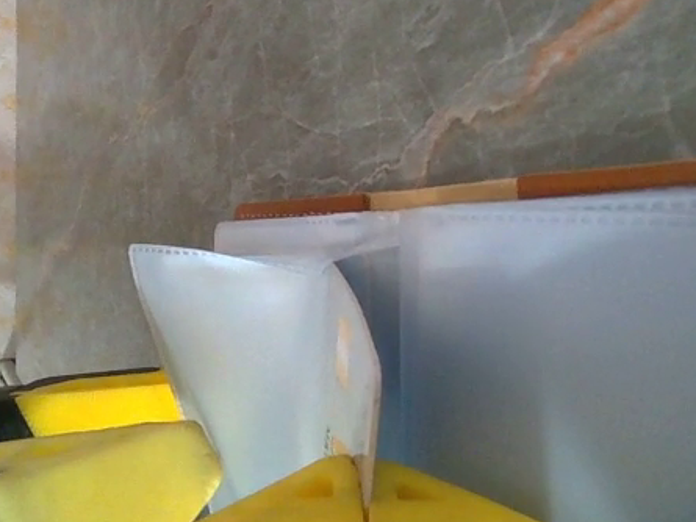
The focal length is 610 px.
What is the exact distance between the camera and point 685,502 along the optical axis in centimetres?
7.0

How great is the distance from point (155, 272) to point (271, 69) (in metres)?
0.063

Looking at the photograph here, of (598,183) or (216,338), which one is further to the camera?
(216,338)

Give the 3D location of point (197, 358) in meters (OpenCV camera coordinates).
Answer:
(-0.032, 0.021, 0.133)

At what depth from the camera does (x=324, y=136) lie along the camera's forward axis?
0.456 feet

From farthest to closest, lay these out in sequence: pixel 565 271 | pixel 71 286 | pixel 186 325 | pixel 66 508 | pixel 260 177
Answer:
1. pixel 71 286
2. pixel 260 177
3. pixel 186 325
4. pixel 66 508
5. pixel 565 271

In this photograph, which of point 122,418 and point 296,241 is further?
point 122,418

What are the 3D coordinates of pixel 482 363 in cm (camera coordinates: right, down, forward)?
(2.1, 1.6, 9.5)

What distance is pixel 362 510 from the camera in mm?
75

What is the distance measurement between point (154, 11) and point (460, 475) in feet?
0.674

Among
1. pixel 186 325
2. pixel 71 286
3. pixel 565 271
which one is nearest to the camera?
pixel 565 271

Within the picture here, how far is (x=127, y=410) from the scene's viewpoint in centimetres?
16.8

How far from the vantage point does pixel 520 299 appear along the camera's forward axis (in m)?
0.088

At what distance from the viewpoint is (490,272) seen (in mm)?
93

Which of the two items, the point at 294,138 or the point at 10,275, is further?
the point at 10,275

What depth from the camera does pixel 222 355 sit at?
13.2cm

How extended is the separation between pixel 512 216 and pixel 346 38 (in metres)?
0.064

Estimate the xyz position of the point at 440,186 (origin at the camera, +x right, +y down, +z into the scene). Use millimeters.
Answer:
(16, -13, 108)

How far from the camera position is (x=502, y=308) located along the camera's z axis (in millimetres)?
91

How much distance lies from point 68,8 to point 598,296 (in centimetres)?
36.5

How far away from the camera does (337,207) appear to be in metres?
0.135

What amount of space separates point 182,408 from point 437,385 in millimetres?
65

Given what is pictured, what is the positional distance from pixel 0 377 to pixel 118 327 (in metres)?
0.412
